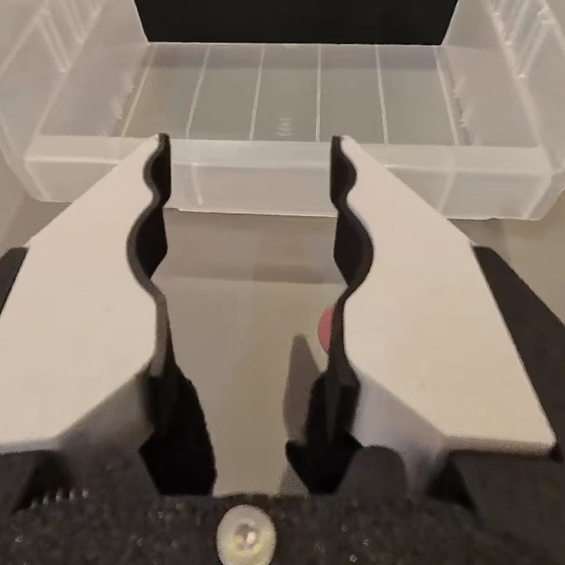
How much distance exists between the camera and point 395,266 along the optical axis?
9.0 cm

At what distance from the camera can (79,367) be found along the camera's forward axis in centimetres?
7.3

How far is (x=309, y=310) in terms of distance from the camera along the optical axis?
0.208 metres

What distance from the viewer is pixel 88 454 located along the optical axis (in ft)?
0.225

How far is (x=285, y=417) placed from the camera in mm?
188

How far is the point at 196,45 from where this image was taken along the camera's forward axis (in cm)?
29.5

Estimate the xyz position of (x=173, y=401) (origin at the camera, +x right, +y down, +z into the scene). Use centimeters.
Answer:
(-3.9, 4.0, 19.0)

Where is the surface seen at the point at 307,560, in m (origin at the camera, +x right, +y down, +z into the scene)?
(0.002, 0.025, 0.054)

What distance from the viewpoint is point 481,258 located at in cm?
9.3

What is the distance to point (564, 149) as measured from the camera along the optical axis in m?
0.170

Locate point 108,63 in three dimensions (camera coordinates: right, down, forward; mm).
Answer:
(-91, -116, 245)

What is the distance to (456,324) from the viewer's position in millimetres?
81

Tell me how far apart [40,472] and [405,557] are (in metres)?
0.041
